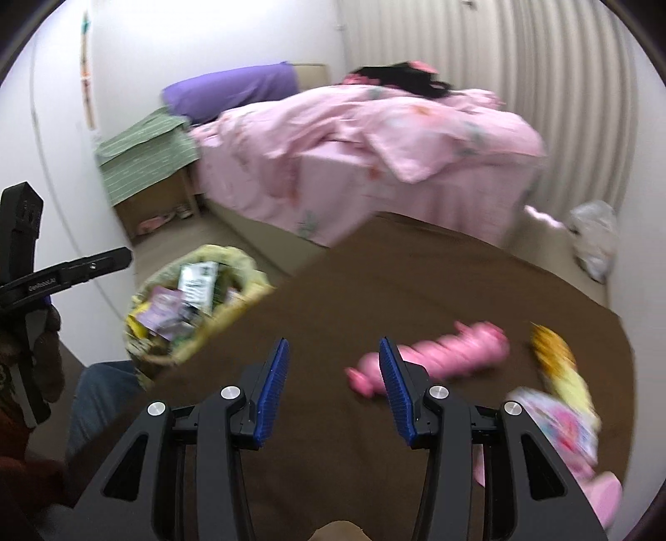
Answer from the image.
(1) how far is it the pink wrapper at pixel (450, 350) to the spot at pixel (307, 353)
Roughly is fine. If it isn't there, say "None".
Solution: About 13 cm
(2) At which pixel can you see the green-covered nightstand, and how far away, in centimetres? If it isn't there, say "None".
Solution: (146, 154), 120 cm
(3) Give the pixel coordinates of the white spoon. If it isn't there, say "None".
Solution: None
